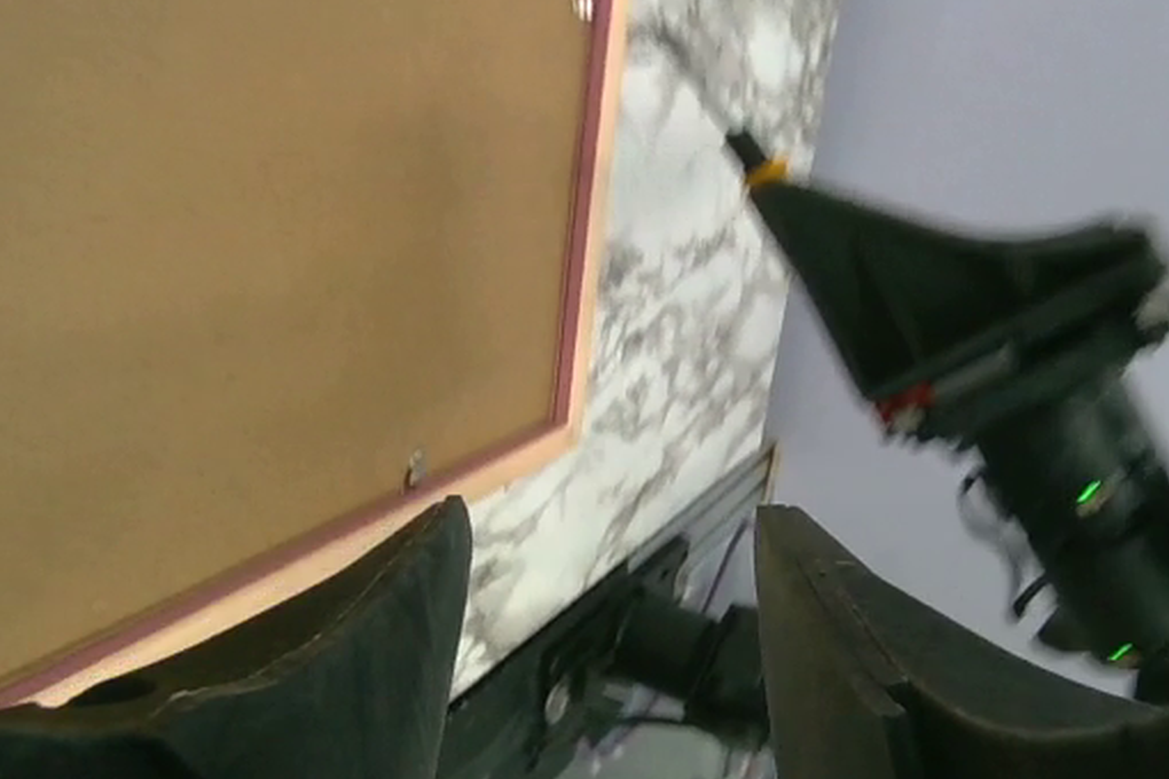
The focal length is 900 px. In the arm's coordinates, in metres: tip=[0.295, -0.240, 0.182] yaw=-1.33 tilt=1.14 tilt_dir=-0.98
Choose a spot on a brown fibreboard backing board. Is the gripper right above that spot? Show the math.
Brown fibreboard backing board: pixel (250, 104)
Spot straight below the gripper: (36, 344)
Error right in the image ~ 0.074 m
Error up in the image ~ 0.040 m
Image right, in the arm's axes = (cos(yaw), sin(yaw)) = (cos(-1.33), sin(-1.33)) = (0.238, -0.971)
Image up, in the arm's axes = (-sin(yaw), cos(yaw)) = (0.971, 0.238)
Move = error right * image right + error up * image up = 0.074 * (0.238, -0.971) + 0.040 * (0.971, 0.238) = (0.056, -0.062) m
Target = tip + move = (0.295, -0.240) + (0.056, -0.062) = (0.351, -0.302) m
Distance to move = sqrt(0.056**2 + (-0.062)**2) = 0.084 m
Lined up (within 0.02 m)? 0.084 >= 0.02, so no
